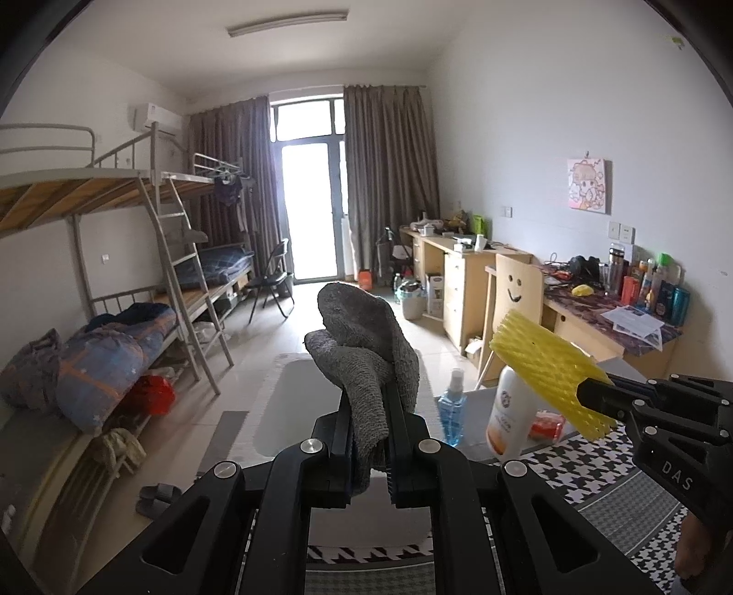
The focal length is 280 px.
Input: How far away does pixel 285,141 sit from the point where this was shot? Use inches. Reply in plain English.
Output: 123 inches from the camera.
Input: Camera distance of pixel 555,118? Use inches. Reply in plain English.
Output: Maybe 44 inches.
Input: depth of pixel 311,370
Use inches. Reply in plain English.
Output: Roughly 13 inches from the viewpoint.
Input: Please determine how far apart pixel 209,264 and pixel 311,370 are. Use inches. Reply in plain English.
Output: 125 inches
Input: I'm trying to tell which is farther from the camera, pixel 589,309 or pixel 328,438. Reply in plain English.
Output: Pixel 589,309, by depth.
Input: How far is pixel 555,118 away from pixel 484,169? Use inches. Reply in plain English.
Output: Close to 43 inches.
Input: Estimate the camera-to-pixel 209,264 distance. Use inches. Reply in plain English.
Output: Approximately 112 inches.
